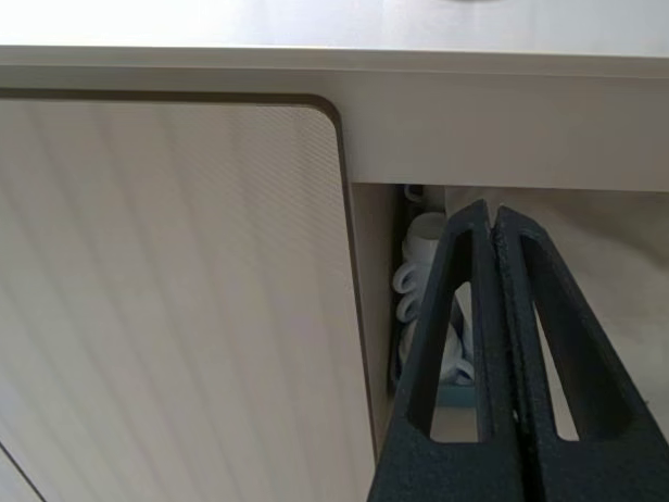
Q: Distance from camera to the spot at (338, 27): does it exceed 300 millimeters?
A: Yep
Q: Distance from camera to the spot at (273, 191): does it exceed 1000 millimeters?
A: Nope
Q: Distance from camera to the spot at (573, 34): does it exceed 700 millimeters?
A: Nope
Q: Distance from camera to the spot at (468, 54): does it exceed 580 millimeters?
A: Nope
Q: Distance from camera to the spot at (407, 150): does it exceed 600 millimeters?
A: Nope
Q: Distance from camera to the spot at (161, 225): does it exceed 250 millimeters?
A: Yep
